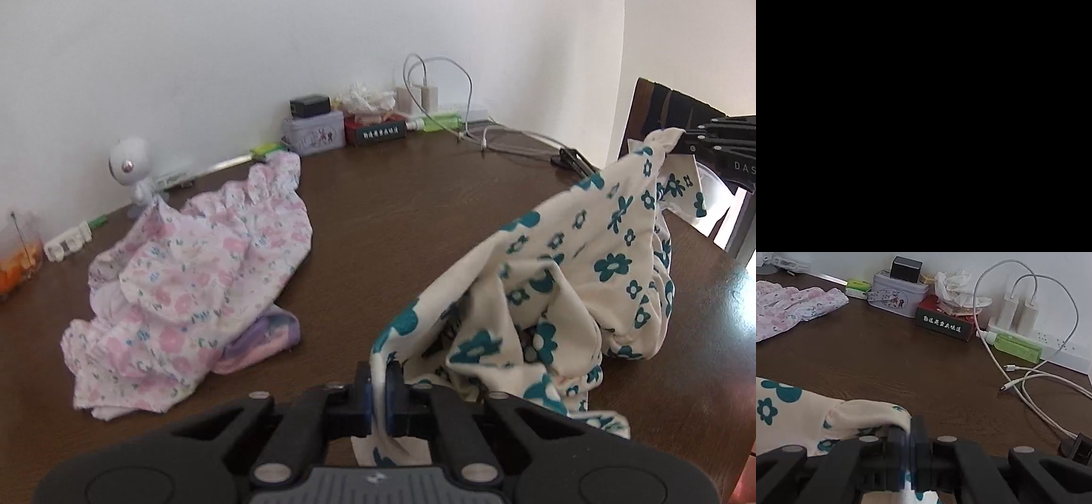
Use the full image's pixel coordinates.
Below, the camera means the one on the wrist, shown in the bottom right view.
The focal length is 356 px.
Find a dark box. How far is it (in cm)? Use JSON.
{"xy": [947, 319], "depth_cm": 63.8}
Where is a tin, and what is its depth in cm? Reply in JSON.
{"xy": [899, 296], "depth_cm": 67.6}
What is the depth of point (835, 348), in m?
0.513
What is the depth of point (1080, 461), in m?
0.357
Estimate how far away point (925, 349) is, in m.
0.573
